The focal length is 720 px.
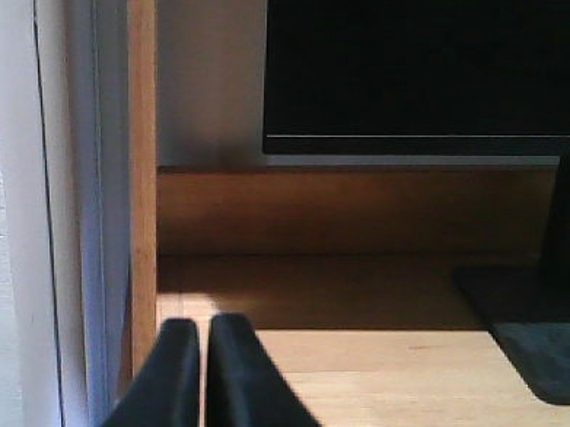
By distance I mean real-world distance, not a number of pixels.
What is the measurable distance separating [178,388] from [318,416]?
0.371 meters

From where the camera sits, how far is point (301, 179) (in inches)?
24.81

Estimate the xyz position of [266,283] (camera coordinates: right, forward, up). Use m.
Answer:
(-0.016, 0.586, -0.057)

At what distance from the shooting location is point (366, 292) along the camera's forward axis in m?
0.577

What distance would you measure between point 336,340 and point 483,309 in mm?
122

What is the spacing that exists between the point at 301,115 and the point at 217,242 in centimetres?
21.0

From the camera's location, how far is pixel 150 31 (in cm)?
31.8

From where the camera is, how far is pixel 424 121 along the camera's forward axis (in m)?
0.480

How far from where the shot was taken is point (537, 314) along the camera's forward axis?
0.559 m

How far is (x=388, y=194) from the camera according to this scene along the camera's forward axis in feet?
2.115

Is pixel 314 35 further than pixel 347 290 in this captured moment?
No

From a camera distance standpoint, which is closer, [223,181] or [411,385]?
[411,385]

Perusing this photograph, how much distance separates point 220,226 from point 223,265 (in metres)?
0.045

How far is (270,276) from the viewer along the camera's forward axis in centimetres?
59.4

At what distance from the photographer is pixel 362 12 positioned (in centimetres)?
44.7

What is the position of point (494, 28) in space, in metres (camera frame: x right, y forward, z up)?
(0.129, 0.458, 0.116)

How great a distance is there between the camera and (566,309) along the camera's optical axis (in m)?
0.567

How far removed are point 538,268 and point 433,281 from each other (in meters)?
0.095

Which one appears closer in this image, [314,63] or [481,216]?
[314,63]

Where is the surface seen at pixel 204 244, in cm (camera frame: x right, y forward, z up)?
(-7.3, 64.5, -2.8)

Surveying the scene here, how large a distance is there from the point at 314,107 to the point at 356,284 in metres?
0.176
